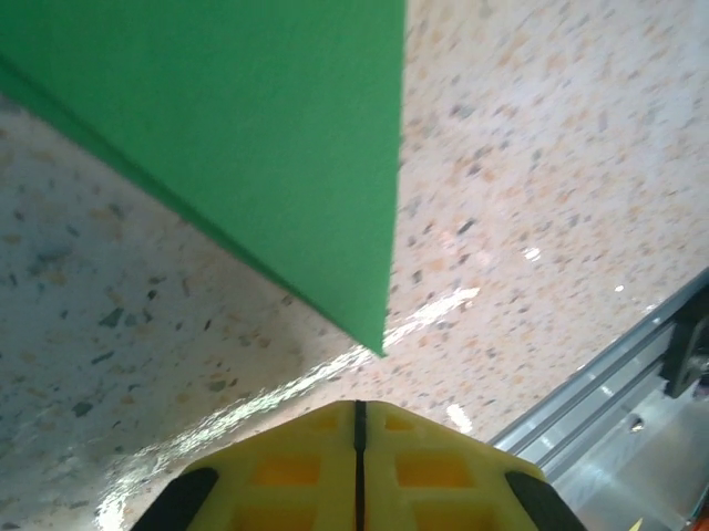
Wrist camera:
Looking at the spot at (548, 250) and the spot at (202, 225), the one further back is the spot at (548, 250).
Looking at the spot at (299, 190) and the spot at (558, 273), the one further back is the spot at (558, 273).
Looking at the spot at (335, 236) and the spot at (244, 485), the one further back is the spot at (335, 236).
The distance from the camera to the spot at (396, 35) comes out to 3.0 inches.
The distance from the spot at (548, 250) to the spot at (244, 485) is 4.4 inches.
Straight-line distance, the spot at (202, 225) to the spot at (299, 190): 0.7 inches.
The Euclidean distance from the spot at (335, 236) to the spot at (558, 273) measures 3.6 inches.
